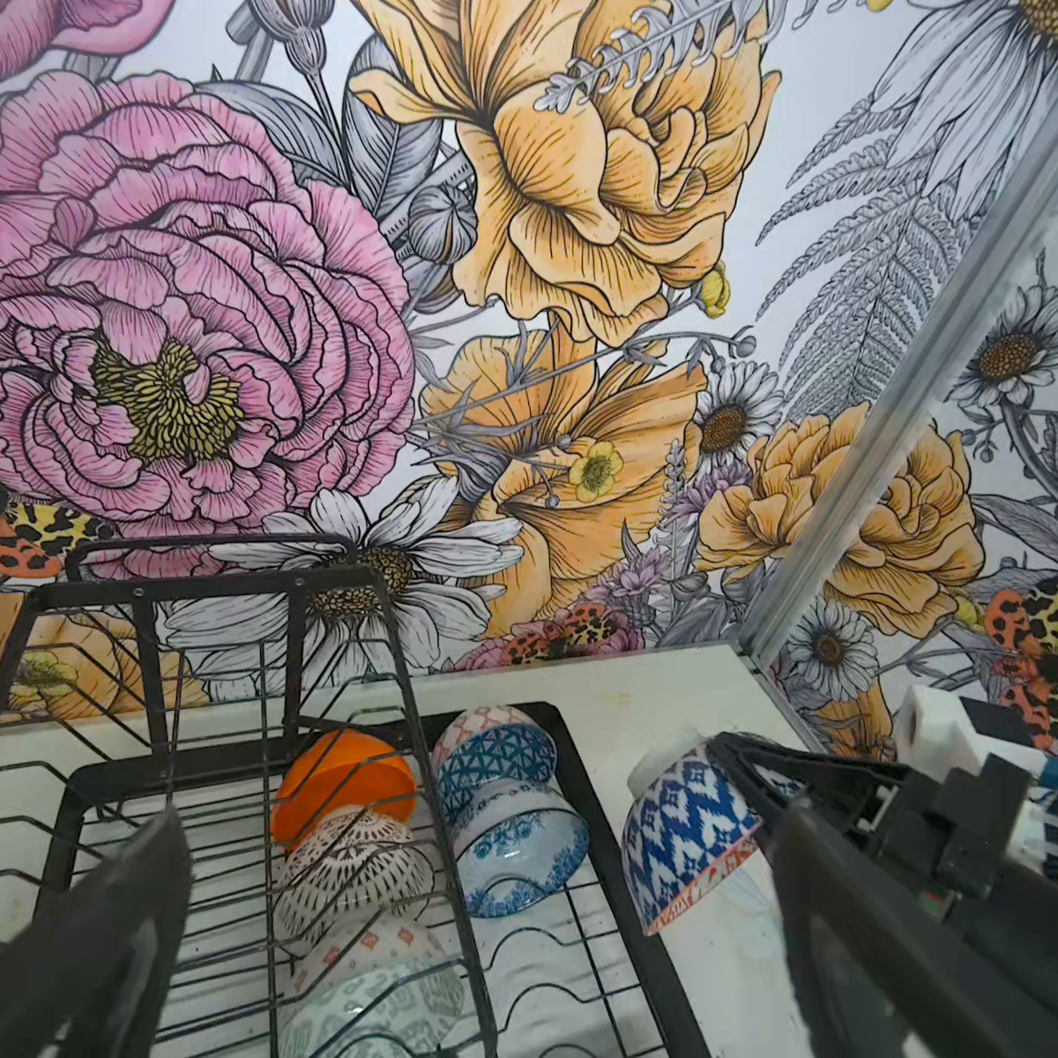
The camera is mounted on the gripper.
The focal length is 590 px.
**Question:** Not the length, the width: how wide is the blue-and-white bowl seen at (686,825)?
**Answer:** Roughly 66 mm

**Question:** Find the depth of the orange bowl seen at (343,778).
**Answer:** Roughly 449 mm

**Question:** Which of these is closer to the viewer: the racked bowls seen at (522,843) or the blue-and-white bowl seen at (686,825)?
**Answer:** The blue-and-white bowl

